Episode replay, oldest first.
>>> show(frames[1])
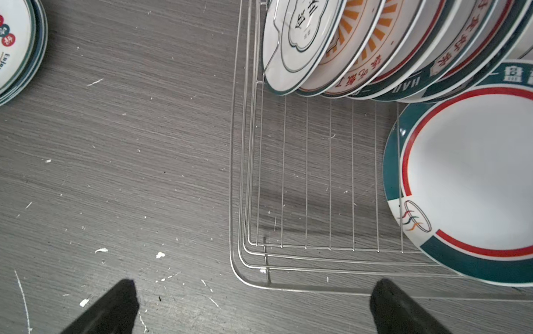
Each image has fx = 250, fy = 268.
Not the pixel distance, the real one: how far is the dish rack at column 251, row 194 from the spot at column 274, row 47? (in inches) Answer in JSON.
{"answer_in": 7.0}

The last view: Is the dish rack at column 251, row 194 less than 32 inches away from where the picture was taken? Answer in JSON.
{"answer": true}

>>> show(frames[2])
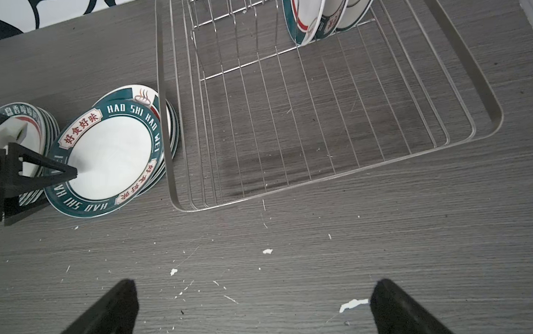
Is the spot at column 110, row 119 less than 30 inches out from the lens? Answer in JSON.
{"answer": true}

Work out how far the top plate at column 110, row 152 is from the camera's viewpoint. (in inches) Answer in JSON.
{"answer_in": 15.7}

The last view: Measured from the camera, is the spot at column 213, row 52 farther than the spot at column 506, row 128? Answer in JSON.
{"answer": true}

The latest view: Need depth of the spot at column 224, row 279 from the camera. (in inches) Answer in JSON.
{"answer_in": 13.1}

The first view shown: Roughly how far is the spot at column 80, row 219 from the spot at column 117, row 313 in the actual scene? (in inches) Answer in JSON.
{"answer_in": 12.2}

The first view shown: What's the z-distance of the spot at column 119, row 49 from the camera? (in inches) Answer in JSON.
{"answer_in": 13.3}

